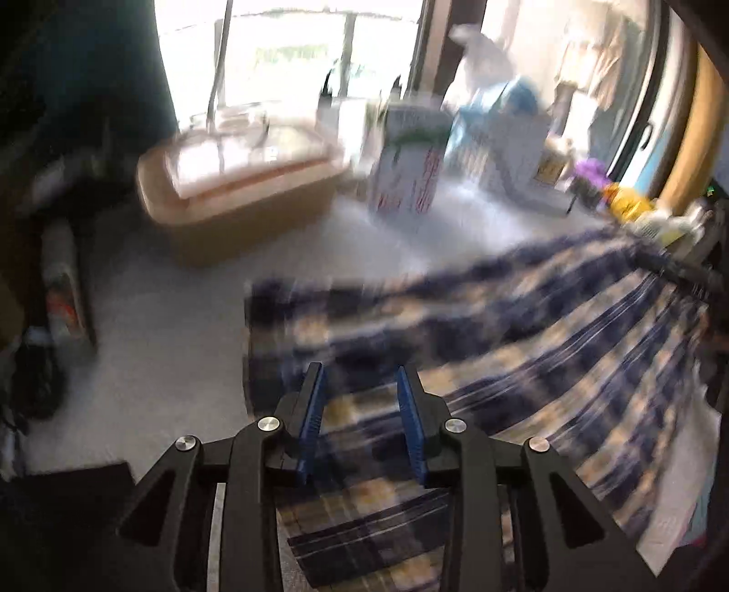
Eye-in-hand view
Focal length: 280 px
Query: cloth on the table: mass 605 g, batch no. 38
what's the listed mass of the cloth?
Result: 605 g
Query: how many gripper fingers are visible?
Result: There are two gripper fingers.
Query: The spot at pixel (x=406, y=182) and the tan lidded box at pixel (x=237, y=191): which is further from the camera?
Result: spot at pixel (x=406, y=182)
Query: distance camera the spot at pixel (x=160, y=342)
(in centimeters) Just the number.
Result: 14.0
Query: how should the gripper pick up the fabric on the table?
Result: Pinch a single edge or corner lightly and lift slowly so it doesn't bunch up.
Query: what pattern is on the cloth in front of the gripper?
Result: plaid, navy and tan
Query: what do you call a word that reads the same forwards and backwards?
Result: a palindrome
Query: which of the point at (x=193, y=245) and the point at (x=393, y=475) does the camera see from farther away
Result: point at (x=193, y=245)
